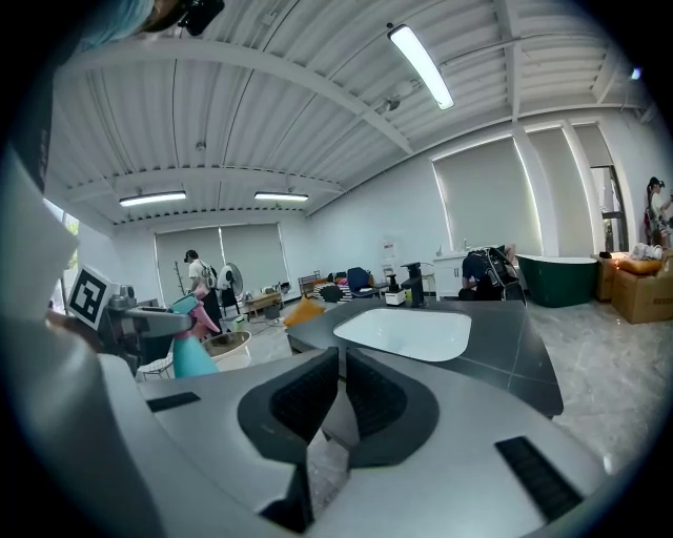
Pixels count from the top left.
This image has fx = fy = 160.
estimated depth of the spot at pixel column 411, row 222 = 2.96 m
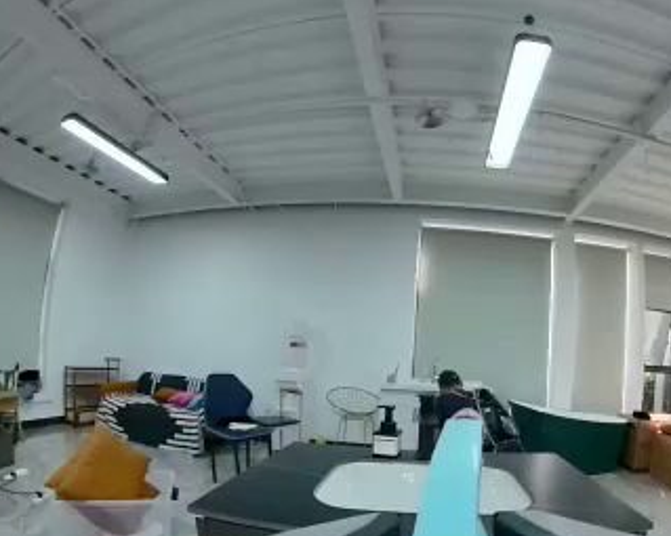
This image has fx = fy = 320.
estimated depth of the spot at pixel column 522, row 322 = 3.09 m
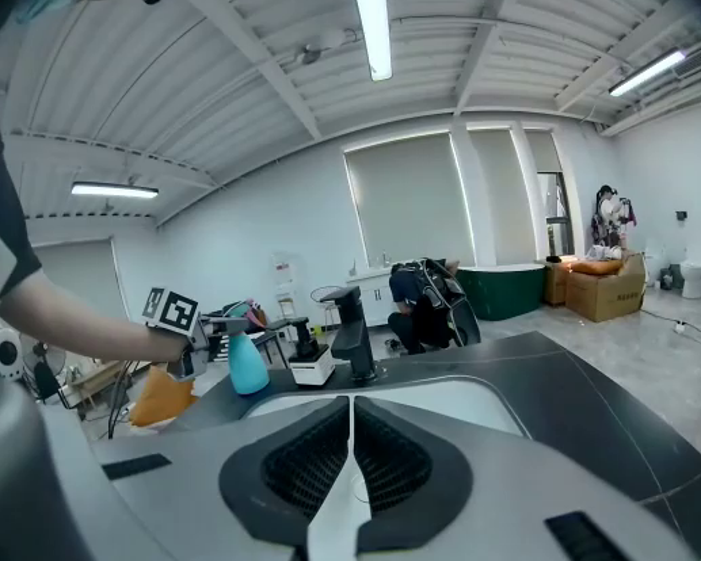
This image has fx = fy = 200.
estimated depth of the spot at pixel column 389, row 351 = 2.04 m
